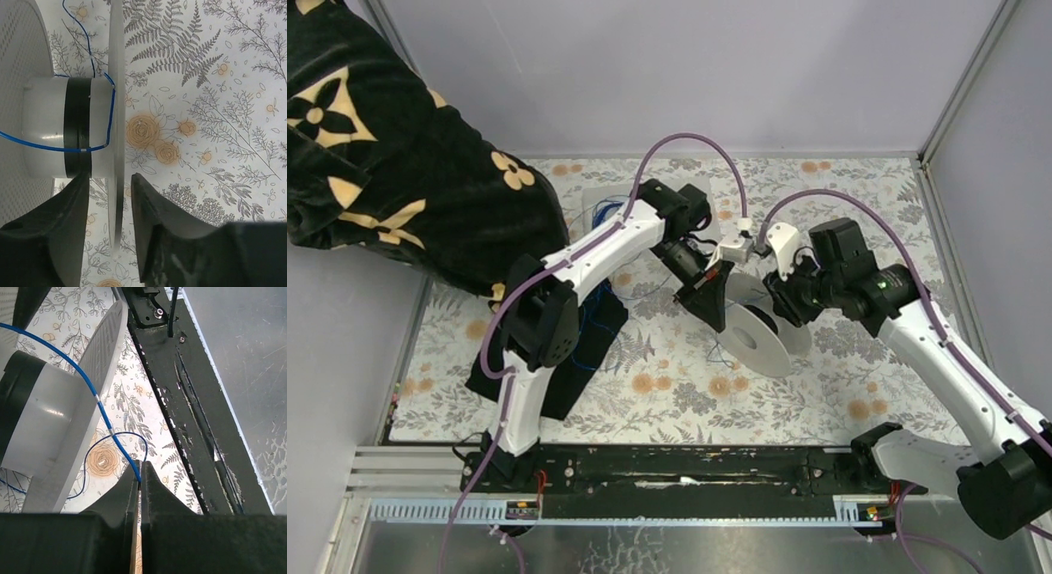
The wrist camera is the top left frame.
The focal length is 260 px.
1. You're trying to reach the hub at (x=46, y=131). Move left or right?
left
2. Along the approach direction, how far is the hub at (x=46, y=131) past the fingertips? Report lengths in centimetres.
approx. 3.4 cm
